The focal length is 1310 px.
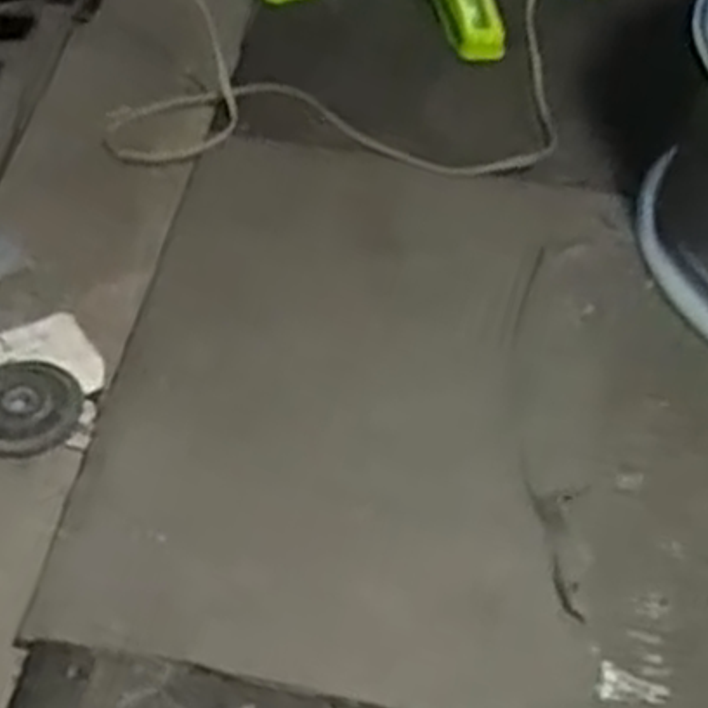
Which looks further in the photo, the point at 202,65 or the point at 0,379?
the point at 202,65

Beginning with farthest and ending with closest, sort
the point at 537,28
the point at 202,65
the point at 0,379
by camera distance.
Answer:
1. the point at 537,28
2. the point at 202,65
3. the point at 0,379

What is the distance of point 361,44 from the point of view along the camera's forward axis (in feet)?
5.02

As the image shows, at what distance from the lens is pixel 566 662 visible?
0.91 meters

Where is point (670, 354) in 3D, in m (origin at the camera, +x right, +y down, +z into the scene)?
(0.278, -0.001, 1.172)

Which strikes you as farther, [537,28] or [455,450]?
[537,28]

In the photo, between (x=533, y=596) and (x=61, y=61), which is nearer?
(x=533, y=596)

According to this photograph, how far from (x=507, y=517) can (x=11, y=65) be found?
0.80 m

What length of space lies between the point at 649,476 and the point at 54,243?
0.58 meters

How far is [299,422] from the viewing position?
1051 millimetres

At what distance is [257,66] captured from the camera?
1.59 metres

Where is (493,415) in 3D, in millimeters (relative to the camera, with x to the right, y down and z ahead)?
(110, 48, 1059)

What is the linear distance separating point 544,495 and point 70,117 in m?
0.71

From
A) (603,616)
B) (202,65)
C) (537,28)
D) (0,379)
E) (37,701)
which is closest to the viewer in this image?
(37,701)

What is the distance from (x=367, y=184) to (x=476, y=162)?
121 mm

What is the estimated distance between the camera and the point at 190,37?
4.800 feet

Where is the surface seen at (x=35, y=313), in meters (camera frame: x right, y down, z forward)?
(-0.282, -0.036, 1.143)

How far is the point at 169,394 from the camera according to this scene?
1.06 metres

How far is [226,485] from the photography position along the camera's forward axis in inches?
39.13

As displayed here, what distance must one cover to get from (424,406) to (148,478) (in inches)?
9.23

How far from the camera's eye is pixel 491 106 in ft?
4.68

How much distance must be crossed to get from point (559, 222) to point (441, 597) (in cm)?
46.6

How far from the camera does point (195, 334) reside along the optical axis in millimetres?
1128
